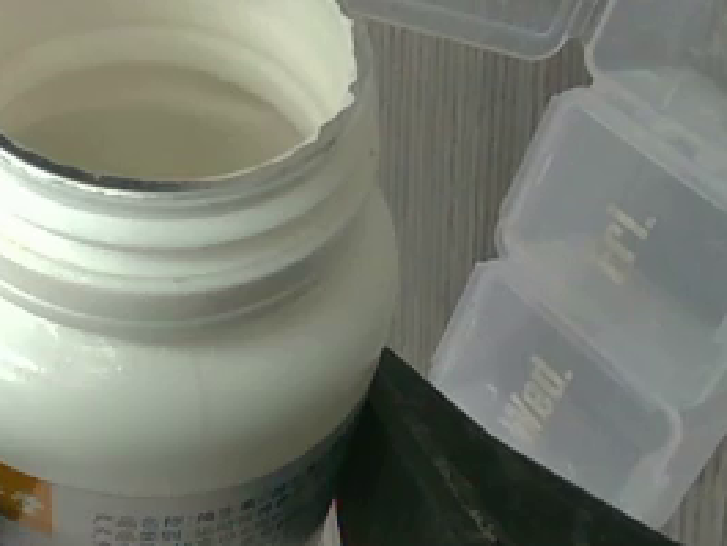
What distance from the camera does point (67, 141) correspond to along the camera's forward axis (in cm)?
10.4

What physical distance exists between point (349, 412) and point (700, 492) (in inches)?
3.71

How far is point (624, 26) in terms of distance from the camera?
0.164 m

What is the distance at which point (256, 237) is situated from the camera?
90 mm

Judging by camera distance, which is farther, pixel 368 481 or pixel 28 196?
pixel 368 481

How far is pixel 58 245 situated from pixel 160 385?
1.5 centimetres

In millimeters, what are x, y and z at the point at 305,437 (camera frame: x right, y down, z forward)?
(-5, 14, 106)

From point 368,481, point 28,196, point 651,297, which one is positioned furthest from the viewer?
point 651,297

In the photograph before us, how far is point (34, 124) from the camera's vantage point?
102 mm

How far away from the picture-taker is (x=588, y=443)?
17.4cm

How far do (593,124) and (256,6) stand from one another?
7.4cm

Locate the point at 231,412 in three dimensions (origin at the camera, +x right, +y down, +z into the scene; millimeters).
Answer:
(-11, 12, 99)

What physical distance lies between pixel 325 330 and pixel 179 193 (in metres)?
0.022

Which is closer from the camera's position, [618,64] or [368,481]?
[368,481]

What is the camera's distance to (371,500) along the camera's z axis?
123 mm

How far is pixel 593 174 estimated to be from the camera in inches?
6.57

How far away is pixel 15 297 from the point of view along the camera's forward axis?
0.093 meters

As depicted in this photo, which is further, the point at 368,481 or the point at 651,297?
the point at 651,297

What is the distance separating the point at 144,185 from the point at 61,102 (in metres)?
0.023

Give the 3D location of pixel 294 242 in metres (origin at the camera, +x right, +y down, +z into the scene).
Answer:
(-0.006, -0.002, 0.094)

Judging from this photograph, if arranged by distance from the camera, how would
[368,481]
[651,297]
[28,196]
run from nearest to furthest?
[28,196]
[368,481]
[651,297]

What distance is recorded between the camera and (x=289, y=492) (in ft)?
0.367
